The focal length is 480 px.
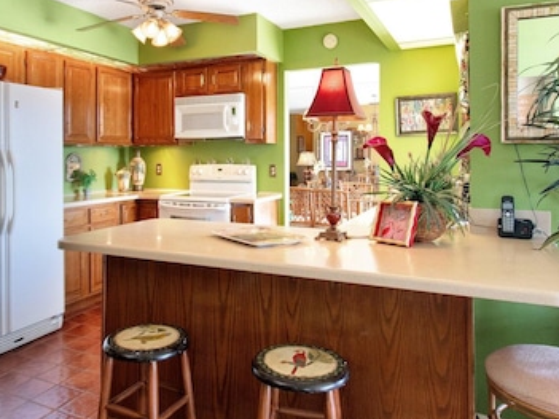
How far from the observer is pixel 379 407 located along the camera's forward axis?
1.82 metres

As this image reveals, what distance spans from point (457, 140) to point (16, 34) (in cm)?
304

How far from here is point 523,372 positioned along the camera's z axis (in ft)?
5.32

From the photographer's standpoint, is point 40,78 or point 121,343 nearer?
point 121,343

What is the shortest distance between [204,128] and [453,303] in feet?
10.5

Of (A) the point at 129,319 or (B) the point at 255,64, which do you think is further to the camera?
(B) the point at 255,64

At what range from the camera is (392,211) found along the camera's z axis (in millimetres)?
1988

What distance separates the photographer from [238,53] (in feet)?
13.5

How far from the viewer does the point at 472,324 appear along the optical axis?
1702 mm

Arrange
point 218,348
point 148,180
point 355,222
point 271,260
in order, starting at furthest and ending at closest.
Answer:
point 148,180 → point 355,222 → point 218,348 → point 271,260

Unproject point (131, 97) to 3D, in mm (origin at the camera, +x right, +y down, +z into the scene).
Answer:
(-1554, -1169, 4763)

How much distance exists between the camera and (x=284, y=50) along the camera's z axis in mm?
4595

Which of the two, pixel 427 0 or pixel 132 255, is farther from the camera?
pixel 427 0

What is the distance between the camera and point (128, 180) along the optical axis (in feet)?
16.5

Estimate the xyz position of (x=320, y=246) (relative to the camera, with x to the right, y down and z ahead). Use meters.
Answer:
(0.15, 0.13, 1.90)

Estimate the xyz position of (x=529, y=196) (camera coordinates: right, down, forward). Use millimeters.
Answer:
(1136, -71, 2348)

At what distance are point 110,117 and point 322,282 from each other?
339 cm

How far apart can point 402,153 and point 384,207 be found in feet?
10.4

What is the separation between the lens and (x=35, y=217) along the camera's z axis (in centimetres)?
327

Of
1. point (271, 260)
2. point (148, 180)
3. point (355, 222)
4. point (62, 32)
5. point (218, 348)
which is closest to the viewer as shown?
point (271, 260)

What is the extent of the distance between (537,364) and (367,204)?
9.95 feet

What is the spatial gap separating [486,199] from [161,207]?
9.70 feet

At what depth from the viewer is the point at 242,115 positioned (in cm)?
436
